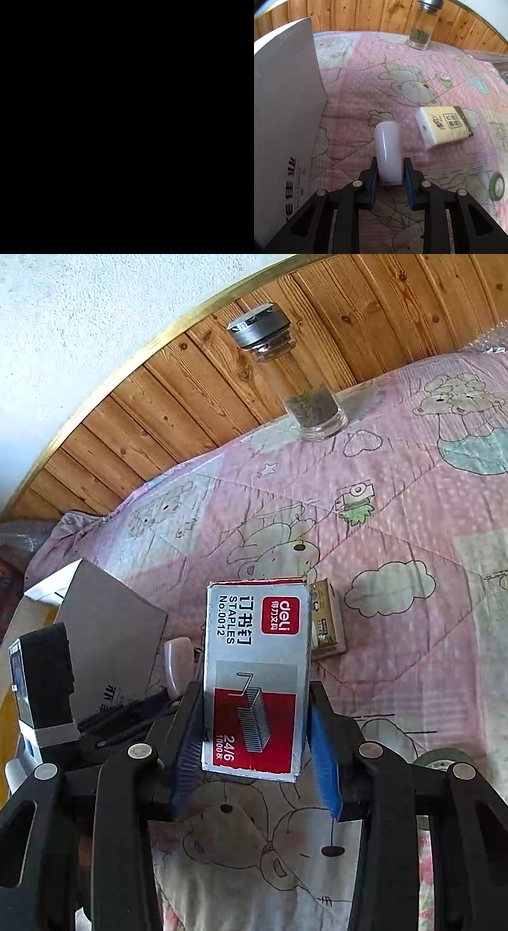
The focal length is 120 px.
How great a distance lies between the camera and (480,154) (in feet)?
0.473

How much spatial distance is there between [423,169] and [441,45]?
1.495 feet

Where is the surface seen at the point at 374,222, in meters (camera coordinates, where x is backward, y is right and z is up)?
(-0.097, -0.009, -0.098)

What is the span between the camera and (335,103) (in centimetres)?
16.2

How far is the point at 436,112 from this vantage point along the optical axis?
140 mm

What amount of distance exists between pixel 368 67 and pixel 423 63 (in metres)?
0.134

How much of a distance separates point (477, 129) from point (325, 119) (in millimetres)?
247

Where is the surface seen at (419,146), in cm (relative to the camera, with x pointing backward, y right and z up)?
(-14.3, 4.7, -2.4)

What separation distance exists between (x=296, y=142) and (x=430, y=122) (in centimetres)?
14.1

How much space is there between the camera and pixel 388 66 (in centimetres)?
21.9

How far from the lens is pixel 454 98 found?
19.9 cm

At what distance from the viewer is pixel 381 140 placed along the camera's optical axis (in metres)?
0.097

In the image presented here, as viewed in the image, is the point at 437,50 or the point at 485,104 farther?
the point at 437,50

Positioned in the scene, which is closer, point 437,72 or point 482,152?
point 482,152

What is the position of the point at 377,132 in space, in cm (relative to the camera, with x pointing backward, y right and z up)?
(-9.9, -0.3, -0.5)

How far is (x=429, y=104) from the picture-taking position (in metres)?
0.180

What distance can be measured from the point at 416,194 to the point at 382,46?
0.322 meters

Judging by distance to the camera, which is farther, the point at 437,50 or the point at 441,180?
the point at 437,50

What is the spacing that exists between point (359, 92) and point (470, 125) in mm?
198

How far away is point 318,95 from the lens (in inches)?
5.13

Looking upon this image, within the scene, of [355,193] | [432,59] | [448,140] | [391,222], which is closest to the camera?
[355,193]

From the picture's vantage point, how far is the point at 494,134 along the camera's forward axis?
169 mm

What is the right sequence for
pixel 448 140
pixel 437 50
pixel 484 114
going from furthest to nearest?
pixel 437 50
pixel 484 114
pixel 448 140
